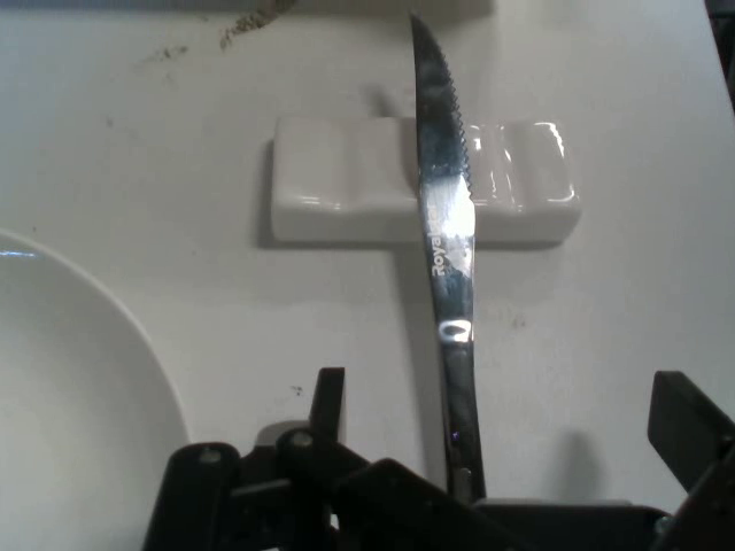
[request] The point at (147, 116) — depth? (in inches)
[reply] ~9.8 inches.
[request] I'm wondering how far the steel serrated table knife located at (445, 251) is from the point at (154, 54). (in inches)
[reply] ~5.2 inches.
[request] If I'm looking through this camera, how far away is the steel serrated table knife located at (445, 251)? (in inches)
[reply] ~8.8 inches.
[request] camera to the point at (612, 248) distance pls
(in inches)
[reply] ~9.7 inches.
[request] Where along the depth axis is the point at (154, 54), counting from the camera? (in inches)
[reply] ~10.2 inches.
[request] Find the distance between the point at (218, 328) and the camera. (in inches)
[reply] ~8.6 inches.
